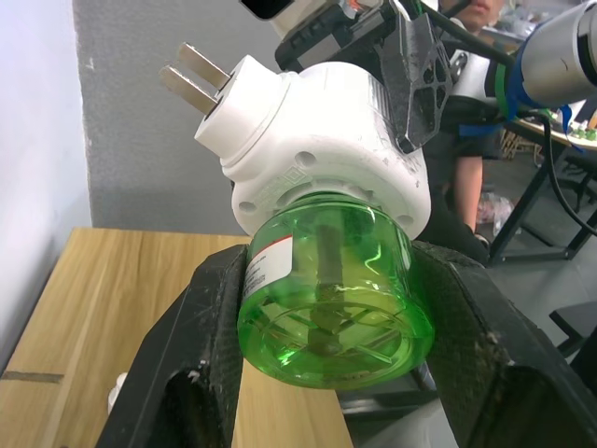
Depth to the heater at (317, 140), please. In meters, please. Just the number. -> 0.090
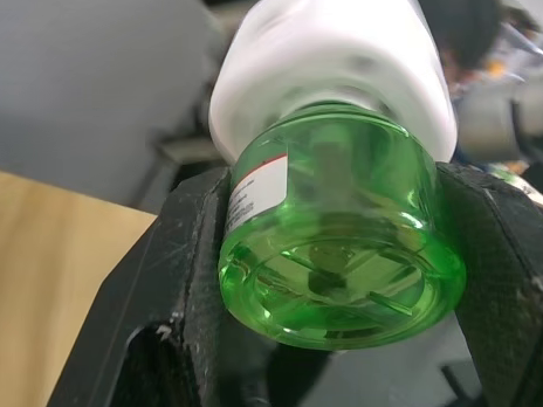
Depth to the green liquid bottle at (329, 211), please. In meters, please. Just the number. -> 0.070
